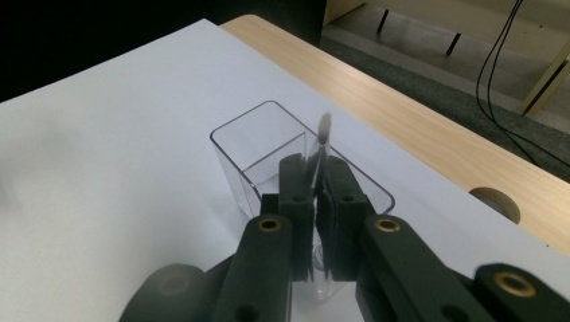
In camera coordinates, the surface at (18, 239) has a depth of 29 centimeters.
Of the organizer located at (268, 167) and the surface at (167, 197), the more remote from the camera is the surface at (167, 197).
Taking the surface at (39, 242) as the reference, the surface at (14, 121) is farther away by 12 centimeters.
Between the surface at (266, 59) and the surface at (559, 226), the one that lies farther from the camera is the surface at (266, 59).
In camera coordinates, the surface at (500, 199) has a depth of 30 centimeters.
